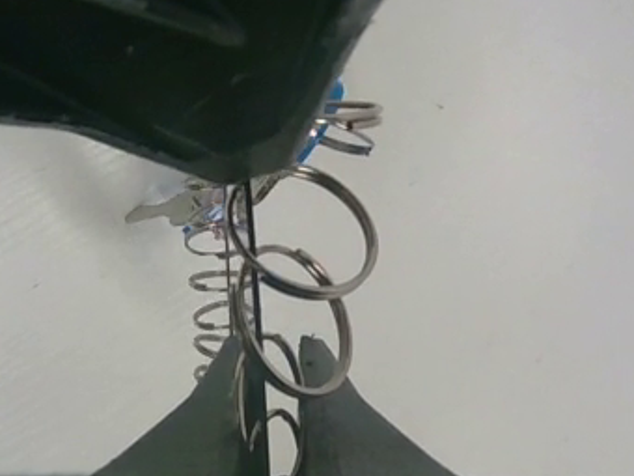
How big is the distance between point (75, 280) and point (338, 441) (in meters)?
0.227

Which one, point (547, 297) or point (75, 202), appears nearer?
point (75, 202)

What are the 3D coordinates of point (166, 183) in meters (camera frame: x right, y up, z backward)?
(-0.061, 0.022, -0.293)

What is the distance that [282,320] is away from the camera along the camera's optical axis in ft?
1.096

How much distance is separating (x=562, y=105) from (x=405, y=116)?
3.30 inches

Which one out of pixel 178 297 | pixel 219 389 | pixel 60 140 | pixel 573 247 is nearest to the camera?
pixel 219 389

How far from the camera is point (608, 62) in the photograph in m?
0.355

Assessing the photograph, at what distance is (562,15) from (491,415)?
0.213 meters

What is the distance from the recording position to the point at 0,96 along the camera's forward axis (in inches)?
2.52

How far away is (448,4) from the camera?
31.3 cm

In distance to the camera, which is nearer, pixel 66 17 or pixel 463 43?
pixel 66 17

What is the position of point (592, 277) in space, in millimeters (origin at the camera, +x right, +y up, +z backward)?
(149, -22, -402)

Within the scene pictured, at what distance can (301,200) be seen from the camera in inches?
12.53

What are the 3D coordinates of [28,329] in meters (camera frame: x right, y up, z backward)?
(-0.118, -0.038, -0.292)

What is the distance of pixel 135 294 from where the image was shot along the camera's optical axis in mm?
304

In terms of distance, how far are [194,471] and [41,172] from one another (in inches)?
8.65

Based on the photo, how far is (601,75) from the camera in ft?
1.169

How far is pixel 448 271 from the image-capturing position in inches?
14.26

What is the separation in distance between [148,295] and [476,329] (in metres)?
0.174

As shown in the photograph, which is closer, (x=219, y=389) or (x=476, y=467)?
(x=219, y=389)

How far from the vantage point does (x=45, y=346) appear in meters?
0.297

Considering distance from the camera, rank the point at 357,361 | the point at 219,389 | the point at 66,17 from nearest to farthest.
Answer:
the point at 66,17 → the point at 219,389 → the point at 357,361
